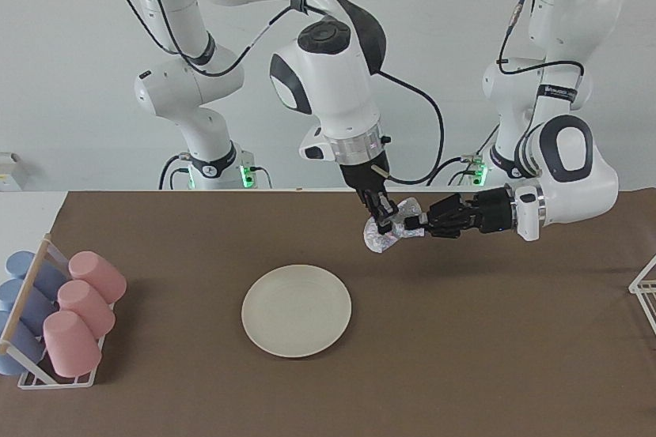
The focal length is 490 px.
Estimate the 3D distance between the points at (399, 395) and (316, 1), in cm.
68.2
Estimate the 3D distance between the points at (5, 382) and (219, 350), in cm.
39.5
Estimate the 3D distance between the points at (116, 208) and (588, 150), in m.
1.06
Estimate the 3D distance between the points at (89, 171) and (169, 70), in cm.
108.9
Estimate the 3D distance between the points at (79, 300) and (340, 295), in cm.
48.8
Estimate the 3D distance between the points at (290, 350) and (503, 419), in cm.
42.9
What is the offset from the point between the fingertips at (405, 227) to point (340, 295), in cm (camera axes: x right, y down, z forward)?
-12.3, 12.3, 19.1
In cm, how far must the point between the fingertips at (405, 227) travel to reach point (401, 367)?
28.8
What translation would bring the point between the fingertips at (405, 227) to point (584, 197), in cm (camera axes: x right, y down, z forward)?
28.5, -4.0, -6.2
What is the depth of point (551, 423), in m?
0.90
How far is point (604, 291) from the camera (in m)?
1.08
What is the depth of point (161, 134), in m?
1.82
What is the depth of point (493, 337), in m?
1.01
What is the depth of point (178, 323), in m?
1.01
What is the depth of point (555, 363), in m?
0.97
